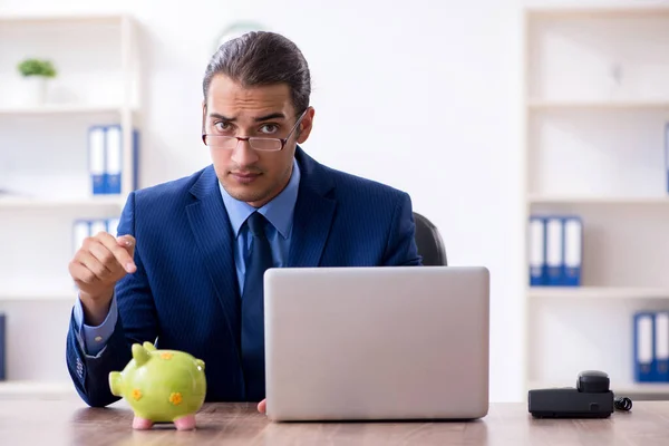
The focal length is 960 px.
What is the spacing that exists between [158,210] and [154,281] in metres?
0.16

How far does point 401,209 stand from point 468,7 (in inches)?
88.0

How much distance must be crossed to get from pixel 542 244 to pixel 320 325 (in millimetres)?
2595

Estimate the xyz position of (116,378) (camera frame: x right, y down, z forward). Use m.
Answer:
(-0.32, 0.23, 1.40)

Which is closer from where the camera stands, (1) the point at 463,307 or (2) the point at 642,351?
(1) the point at 463,307

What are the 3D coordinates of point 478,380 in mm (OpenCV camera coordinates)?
(212, 232, 1405)

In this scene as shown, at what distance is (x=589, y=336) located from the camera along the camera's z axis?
4.09m

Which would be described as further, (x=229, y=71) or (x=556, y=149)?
(x=556, y=149)

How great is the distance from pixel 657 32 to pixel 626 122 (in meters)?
0.40

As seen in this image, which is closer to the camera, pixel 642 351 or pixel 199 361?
pixel 199 361

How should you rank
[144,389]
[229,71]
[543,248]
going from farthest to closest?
[543,248] > [229,71] > [144,389]

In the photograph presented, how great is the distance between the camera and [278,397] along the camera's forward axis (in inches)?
55.0

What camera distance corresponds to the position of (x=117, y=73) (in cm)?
419

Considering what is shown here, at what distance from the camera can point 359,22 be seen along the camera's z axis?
4117 millimetres

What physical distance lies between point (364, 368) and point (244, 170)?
1.95 feet

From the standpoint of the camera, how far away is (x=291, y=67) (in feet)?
6.40

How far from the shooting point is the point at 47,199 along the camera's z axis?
13.6 feet

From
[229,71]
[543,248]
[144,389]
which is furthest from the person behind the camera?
[543,248]

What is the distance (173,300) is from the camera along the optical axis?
1930mm

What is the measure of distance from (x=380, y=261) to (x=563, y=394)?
2.04ft

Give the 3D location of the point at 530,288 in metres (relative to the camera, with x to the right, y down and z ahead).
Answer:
(0.79, 0.26, 3.85)

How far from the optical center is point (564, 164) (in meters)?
4.09

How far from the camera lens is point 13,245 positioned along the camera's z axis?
421 centimetres
